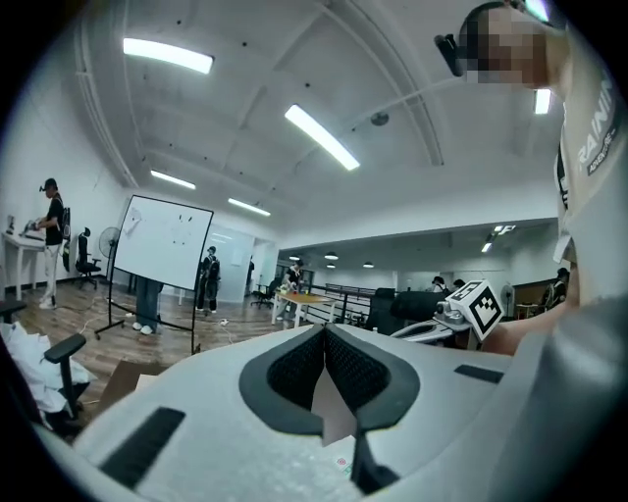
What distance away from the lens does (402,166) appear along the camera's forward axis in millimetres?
2572

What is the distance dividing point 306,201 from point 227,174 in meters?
2.581

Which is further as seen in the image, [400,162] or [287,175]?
[287,175]

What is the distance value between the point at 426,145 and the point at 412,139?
287 mm

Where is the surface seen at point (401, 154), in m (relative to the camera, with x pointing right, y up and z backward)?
(1.591, 1.876, -2.337)

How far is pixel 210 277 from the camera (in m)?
3.099

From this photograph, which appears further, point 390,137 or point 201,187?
point 201,187

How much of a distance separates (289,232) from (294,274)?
206.4 centimetres

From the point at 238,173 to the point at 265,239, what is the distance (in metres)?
2.396

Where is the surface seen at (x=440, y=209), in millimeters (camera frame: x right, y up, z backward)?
(1995, 701, -2002)

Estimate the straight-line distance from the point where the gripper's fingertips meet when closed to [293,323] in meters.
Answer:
3.660

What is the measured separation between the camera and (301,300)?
269.2 centimetres

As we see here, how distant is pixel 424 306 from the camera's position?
71.7 cm

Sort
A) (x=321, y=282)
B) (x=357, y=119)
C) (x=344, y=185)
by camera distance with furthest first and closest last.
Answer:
1. (x=321, y=282)
2. (x=344, y=185)
3. (x=357, y=119)

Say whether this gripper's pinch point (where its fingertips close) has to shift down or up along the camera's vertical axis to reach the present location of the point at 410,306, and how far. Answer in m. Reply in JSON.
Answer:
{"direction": "down", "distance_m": 0.274}

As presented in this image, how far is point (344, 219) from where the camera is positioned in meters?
3.472

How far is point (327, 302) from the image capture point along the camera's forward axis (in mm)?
2927

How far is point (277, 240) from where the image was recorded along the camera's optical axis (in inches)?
213.20

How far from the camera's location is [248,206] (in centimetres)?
372.8

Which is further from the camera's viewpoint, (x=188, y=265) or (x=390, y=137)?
(x=390, y=137)

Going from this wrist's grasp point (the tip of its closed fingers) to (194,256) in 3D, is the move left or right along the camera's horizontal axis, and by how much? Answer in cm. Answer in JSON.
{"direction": "left", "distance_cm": 132.4}

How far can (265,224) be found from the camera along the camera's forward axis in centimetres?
519.6

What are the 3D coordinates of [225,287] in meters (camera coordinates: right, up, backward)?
(-2.966, -1.145, -4.188)

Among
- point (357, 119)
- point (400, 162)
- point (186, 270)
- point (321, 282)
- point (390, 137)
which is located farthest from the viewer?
point (321, 282)

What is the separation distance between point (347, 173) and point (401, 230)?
73.84 inches

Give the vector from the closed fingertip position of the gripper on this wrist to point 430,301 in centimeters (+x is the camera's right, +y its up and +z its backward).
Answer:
(62.0, -22.8, -59.2)

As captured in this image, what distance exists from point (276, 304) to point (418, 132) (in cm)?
414.3
